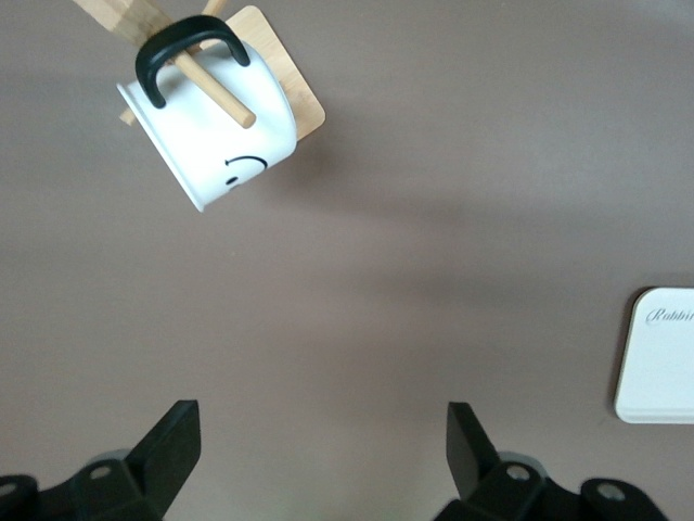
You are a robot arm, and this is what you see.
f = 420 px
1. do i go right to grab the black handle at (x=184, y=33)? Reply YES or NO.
NO
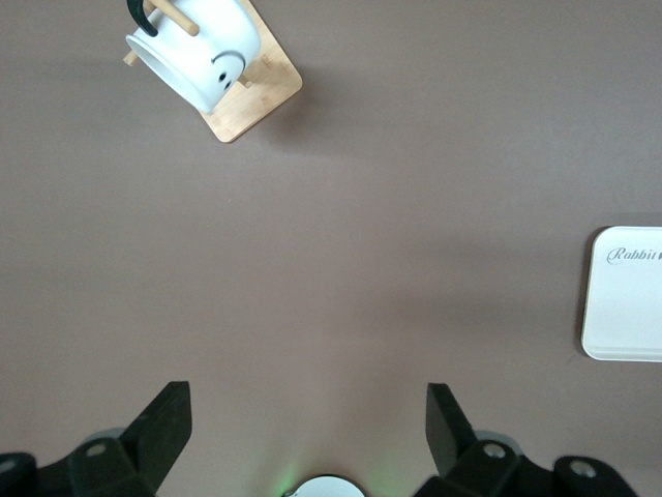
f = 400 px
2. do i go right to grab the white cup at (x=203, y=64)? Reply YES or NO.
NO
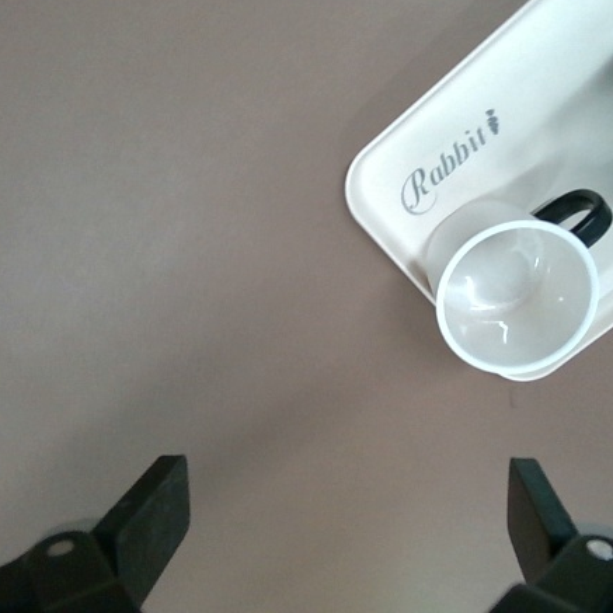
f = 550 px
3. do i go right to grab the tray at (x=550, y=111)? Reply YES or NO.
YES
